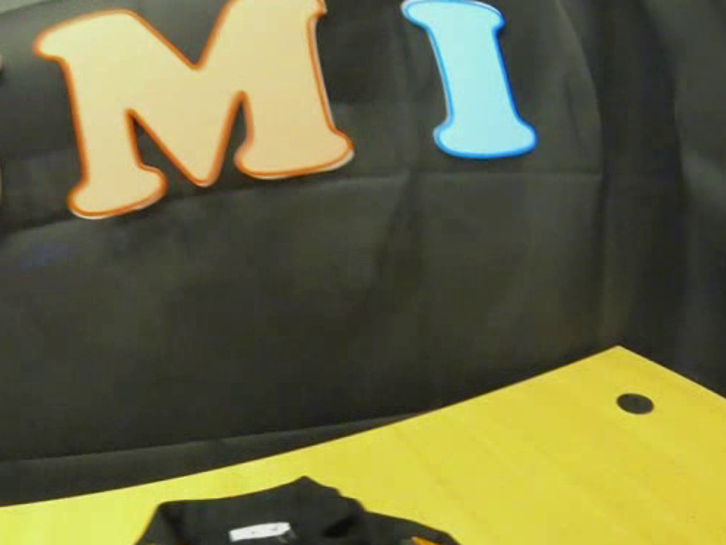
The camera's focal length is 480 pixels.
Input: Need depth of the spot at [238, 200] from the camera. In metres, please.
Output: around 0.520 m
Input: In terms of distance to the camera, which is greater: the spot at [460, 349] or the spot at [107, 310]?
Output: the spot at [460, 349]
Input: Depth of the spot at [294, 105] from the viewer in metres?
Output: around 0.511 m
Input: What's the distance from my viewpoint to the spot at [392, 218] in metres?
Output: around 0.579 m
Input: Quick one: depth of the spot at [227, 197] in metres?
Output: around 0.516 m
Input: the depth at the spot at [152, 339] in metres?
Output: around 0.510 m
